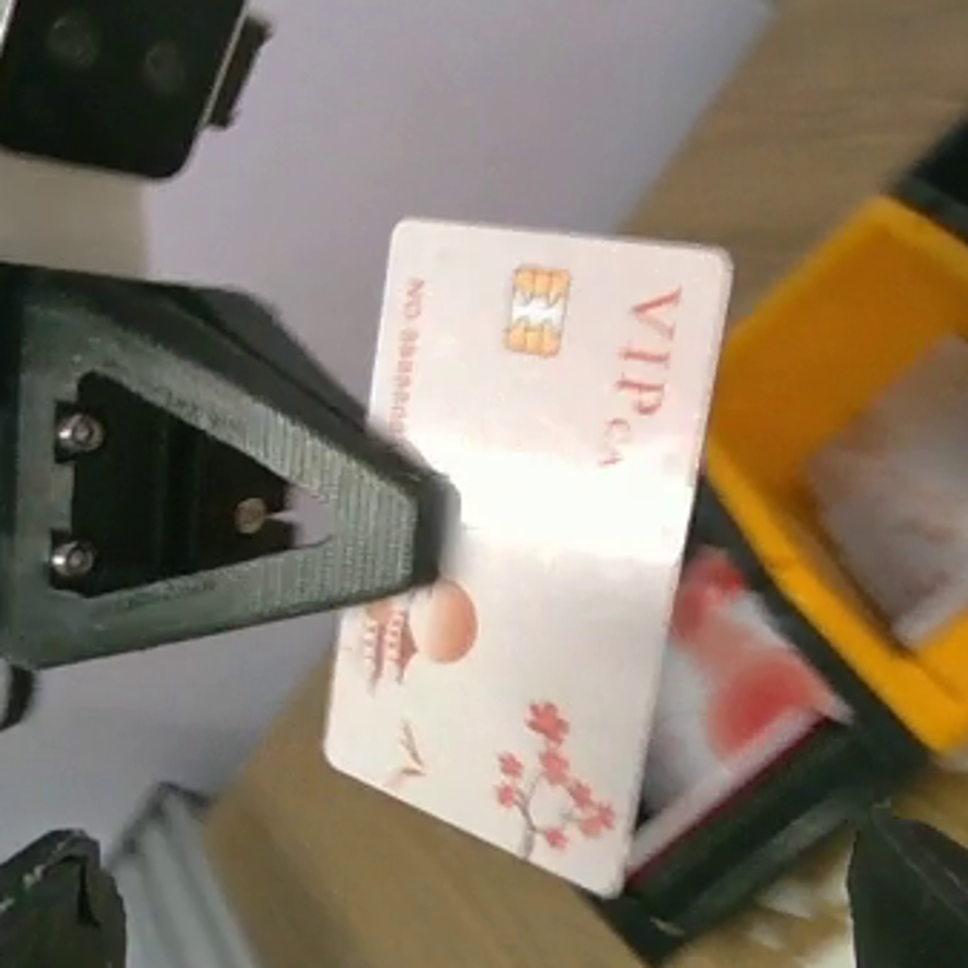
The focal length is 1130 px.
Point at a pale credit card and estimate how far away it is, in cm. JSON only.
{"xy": [545, 362], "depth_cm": 15.6}
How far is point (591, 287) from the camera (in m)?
0.153
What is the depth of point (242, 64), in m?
0.205
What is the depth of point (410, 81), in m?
0.717
